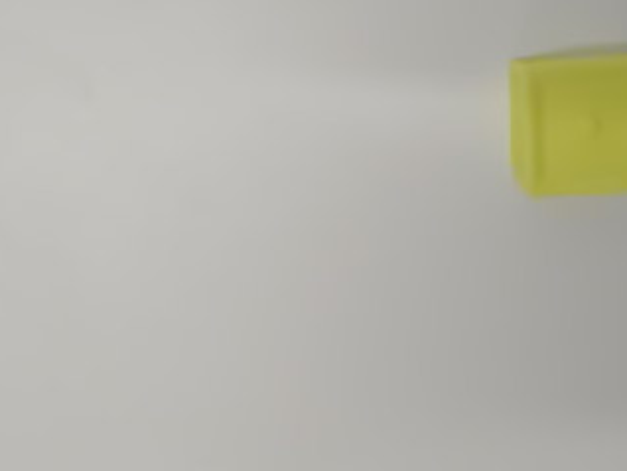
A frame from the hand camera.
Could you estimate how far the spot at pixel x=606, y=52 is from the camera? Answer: 0.438 metres
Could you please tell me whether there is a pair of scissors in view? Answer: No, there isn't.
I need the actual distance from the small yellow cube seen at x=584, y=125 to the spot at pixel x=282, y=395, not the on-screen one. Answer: 0.197 metres
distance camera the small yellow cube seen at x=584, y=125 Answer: 0.397 metres
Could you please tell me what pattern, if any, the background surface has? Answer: None; it looks plain
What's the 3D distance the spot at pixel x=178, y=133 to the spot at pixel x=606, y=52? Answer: 0.197 metres
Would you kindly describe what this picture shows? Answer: A blurry yellow-green, block-like object is partly visible at the upper right edge, against a plain light grey surface.
